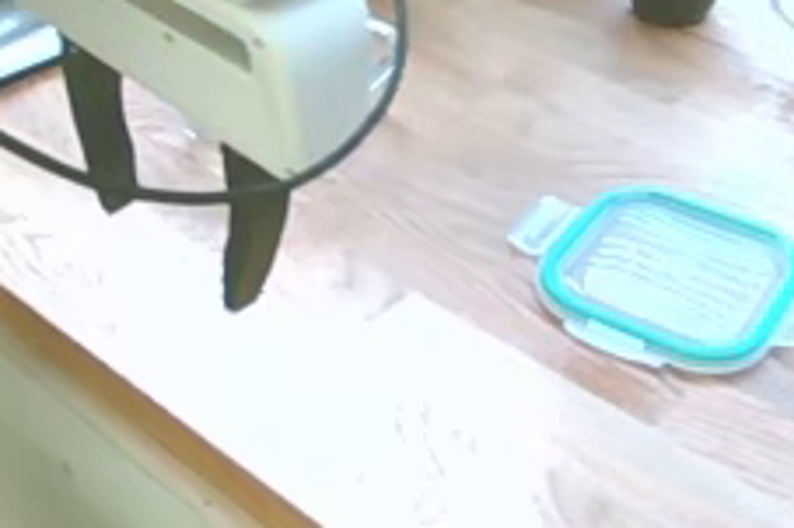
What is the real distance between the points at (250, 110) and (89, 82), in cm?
12.3
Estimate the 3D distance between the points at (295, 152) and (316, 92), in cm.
2.8
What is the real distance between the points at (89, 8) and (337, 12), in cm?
13.4
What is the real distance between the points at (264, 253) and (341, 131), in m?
0.104
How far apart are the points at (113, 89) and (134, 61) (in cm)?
5.3
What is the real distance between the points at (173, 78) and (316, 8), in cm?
8.9
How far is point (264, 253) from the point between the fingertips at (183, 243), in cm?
5.6
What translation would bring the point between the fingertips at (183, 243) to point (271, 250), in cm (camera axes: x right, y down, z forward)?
4.3, -0.2, -3.6
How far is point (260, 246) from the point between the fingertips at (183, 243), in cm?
6.0
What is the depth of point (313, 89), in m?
0.488
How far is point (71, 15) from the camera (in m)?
0.583
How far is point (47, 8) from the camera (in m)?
0.595
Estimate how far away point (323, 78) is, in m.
0.490
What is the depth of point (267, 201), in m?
0.563
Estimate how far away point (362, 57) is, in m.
0.503
